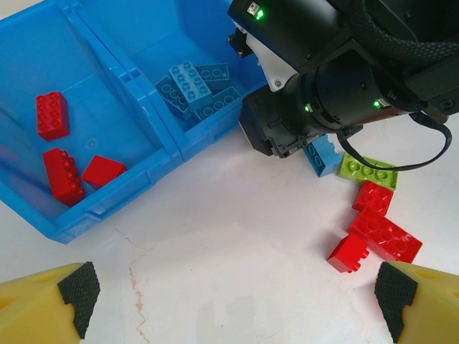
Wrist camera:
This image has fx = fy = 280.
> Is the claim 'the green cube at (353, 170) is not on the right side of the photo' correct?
no
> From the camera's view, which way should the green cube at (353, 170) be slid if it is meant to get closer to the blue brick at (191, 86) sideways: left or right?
left
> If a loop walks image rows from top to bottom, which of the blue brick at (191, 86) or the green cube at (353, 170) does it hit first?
the blue brick
